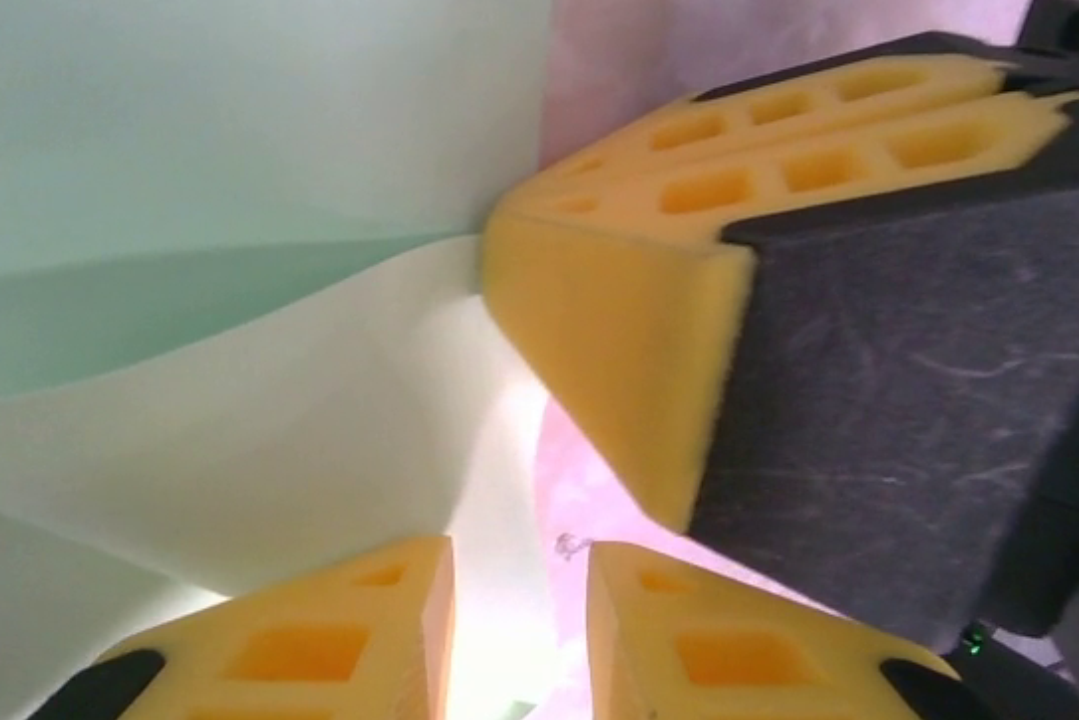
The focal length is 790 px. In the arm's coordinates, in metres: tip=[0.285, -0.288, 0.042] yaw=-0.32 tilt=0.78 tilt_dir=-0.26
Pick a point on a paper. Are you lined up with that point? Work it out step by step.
Paper: at (364, 416)
Going straight down, the gripper lands at: (399, 480)
Error right in the picture ≈ -0.005 m
Error up in the picture ≈ 0.012 m
Picture right, in the arm's axes = (cos(yaw), sin(yaw)) = (cos(-0.32), sin(-0.32)) = (0.949, -0.315)
Picture up, in the arm's axes = (-sin(yaw), cos(yaw)) = (0.315, 0.949)
Move = error right × picture right + error up × picture up = -0.005 × (0.949, -0.315) + 0.012 × (0.315, 0.949) = (-0.001, 0.013) m
New position = tip + move = (0.285, -0.288) + (-0.001, 0.013) = (0.284, -0.275) m
Length of the move = √((-0.001)² + 0.013²) = 0.013 m
Lined up (within 0.02 m)? 0.013 < 0.02, so yes
